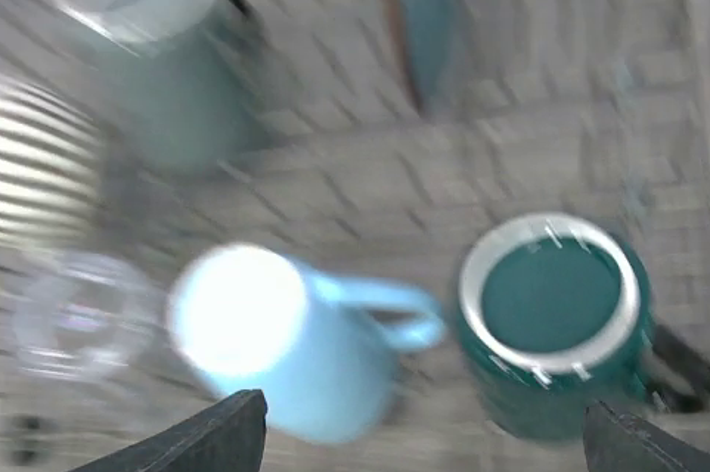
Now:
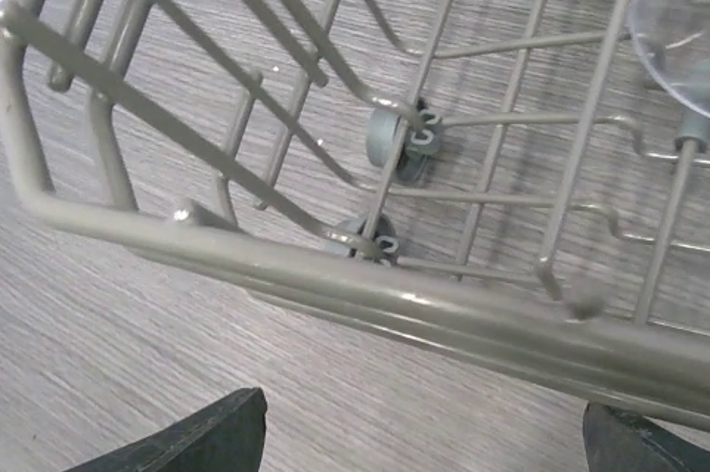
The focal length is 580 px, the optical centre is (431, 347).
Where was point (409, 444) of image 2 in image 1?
out of view
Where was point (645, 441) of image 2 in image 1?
on the gripper
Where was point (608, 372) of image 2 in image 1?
moved
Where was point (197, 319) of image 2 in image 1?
out of view
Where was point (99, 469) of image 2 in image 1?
on the gripper
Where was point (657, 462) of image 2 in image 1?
on the gripper
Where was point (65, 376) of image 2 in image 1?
out of view
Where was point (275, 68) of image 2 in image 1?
out of view
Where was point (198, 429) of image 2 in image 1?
on the gripper
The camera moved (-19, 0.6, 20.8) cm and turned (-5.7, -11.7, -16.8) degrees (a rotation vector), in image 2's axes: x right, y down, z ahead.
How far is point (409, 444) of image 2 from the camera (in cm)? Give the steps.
Same point in image 1: out of view, so can't triangulate
Depth by eye ≈ 23.0 cm
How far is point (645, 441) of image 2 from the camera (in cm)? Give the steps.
Same point in image 1: it moves with the camera, so can't triangulate
Depth by eye ≈ 11.1 cm
